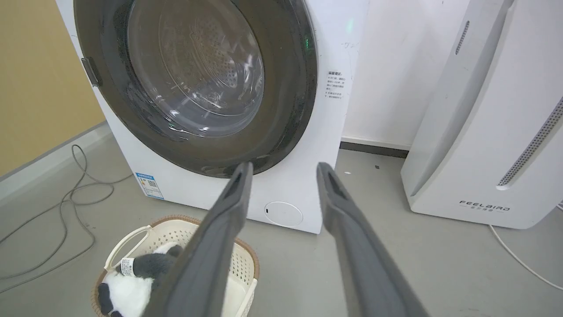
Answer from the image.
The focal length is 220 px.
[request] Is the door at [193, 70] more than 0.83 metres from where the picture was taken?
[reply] nope
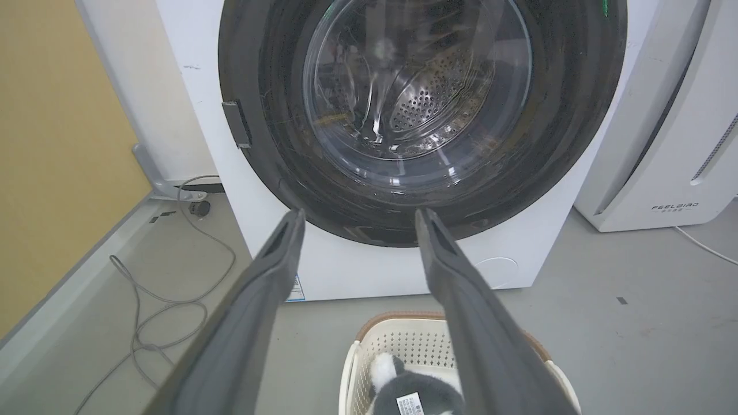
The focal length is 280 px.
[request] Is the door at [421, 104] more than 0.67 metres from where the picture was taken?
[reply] nope
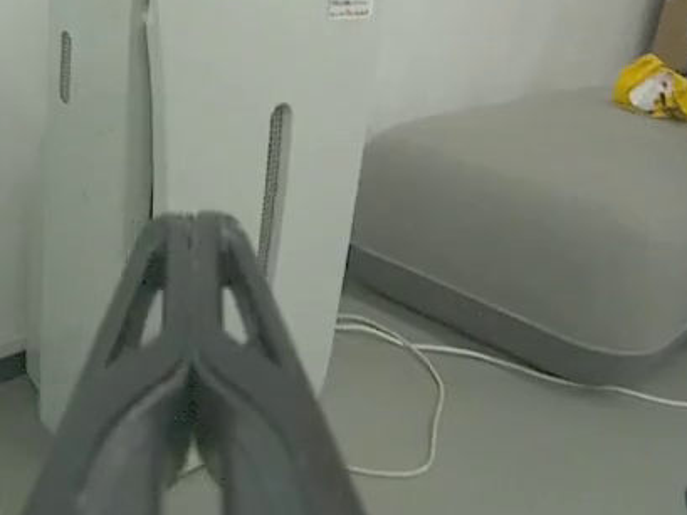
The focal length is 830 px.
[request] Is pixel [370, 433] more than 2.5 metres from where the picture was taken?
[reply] nope
